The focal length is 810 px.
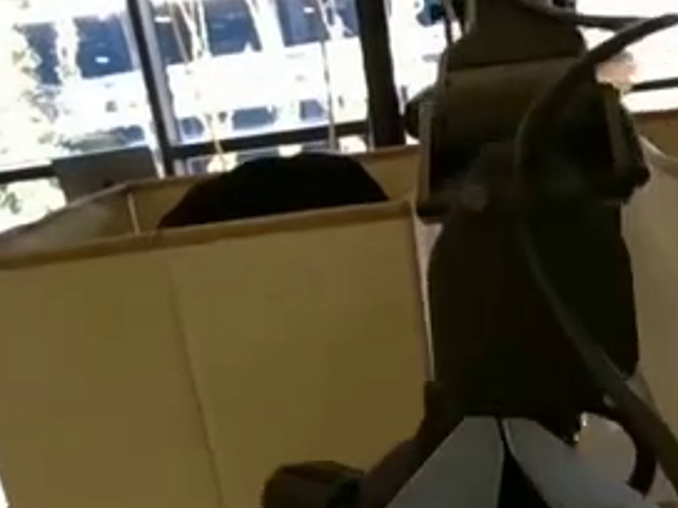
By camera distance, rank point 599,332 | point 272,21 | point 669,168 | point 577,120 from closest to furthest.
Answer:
1. point 599,332
2. point 577,120
3. point 669,168
4. point 272,21

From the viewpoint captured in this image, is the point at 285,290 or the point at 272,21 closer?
the point at 285,290

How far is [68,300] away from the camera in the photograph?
0.488m

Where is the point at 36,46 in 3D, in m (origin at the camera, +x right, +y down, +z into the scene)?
(-1.190, -0.816, 3.381)

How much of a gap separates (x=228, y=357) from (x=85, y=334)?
0.086 metres

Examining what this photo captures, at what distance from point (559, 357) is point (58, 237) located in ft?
1.512

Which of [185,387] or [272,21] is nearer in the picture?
[185,387]

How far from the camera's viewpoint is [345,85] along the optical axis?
3159 millimetres

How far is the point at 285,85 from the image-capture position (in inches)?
125.86

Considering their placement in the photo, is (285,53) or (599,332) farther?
(285,53)

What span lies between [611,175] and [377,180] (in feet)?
1.243

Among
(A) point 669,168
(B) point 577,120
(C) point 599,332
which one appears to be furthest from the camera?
(A) point 669,168

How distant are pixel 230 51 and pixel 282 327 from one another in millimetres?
2894

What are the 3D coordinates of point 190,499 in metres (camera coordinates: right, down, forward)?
(-0.094, 0.157, 0.514)

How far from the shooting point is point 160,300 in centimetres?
48.0

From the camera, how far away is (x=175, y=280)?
1.560ft

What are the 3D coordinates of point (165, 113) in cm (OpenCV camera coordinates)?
(-67.6, -55.0, 332.0)

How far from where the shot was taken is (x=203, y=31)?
3231 mm

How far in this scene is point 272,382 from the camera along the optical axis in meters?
0.481

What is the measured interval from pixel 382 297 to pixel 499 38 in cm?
16.1

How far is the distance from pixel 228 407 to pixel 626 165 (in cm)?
29.2

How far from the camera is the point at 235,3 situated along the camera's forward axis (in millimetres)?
3182

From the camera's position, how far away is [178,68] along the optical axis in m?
3.278
